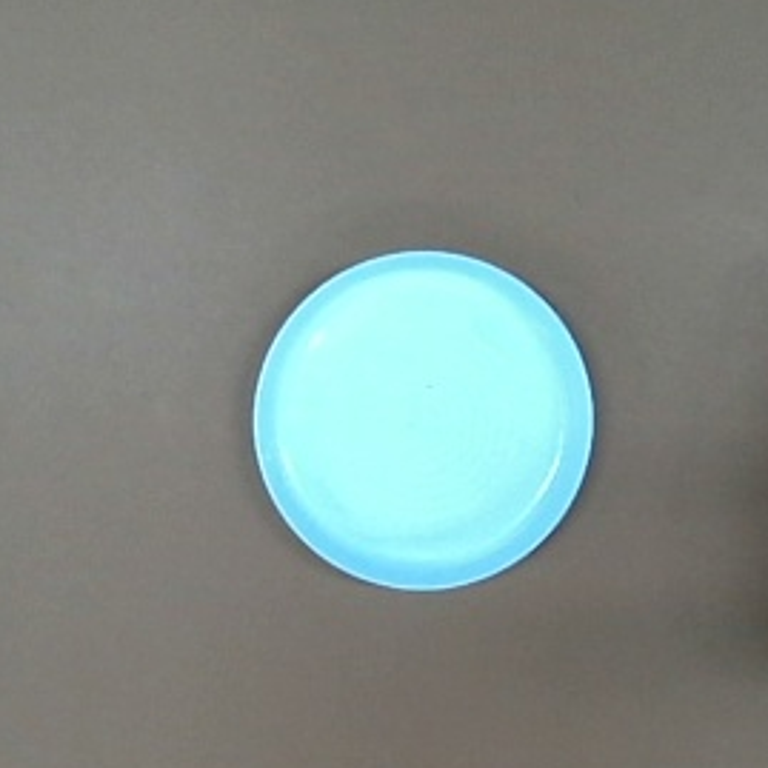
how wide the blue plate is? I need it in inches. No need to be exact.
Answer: ~7 in
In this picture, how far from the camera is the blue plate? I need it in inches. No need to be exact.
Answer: ~24 in
